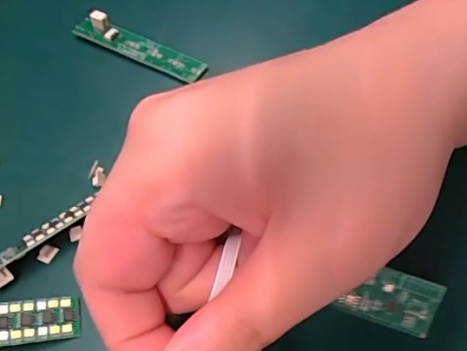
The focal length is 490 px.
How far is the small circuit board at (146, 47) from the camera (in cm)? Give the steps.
Edges: (82, 19), (200, 78)
Actual size ≈ 7.5 cm
Size in the image = sqrt((200 - 82)^2 + (78 - 19)^2) = 132 px
Depth = focal length * actual size / size in the image = 490 * 7.5 / 132 = 27.8 cm
